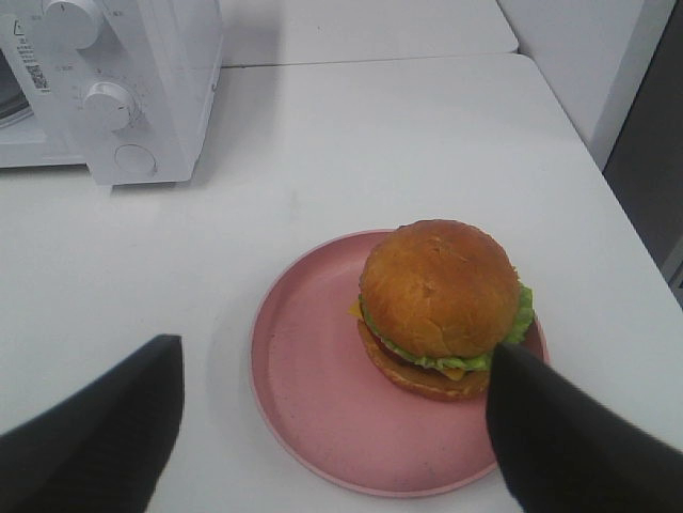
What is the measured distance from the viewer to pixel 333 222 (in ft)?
1.594

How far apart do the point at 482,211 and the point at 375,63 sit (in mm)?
292

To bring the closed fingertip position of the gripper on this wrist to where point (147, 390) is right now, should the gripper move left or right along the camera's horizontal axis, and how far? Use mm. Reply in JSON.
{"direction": "left", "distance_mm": 33}

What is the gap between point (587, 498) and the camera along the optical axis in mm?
86

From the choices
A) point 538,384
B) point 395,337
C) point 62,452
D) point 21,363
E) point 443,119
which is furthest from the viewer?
point 443,119

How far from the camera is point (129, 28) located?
0.411 metres

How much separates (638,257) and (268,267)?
307 millimetres

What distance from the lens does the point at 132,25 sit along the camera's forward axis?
40.9cm

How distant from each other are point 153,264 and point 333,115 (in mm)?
267

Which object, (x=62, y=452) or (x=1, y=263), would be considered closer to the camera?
(x=62, y=452)

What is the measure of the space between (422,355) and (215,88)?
45.7 centimetres

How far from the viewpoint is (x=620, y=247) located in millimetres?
452

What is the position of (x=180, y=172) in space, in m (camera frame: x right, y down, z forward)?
(-0.155, -0.062, 0.513)

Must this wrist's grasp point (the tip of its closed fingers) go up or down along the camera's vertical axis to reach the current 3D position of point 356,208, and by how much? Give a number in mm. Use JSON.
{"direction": "up", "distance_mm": 58}

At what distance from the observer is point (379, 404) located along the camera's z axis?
35.2 cm

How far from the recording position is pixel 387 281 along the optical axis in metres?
0.320

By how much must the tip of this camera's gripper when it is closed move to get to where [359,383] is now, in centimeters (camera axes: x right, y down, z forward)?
(1.1, 6.8, 24.3)

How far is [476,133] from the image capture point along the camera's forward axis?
1.885 feet

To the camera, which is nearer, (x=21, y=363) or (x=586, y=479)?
(x=586, y=479)

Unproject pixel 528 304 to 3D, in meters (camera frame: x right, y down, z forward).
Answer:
(0.120, 0.043, 0.346)

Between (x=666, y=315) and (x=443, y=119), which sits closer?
(x=666, y=315)

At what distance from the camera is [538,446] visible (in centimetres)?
10.1

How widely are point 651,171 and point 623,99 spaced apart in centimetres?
7.6

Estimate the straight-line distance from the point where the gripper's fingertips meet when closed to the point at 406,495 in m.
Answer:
0.213

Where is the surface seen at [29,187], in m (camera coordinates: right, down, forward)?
(-0.310, -0.049, 0.534)

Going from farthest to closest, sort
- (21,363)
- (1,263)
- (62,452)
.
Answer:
(1,263) → (21,363) → (62,452)

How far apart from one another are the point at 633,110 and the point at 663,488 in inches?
21.14
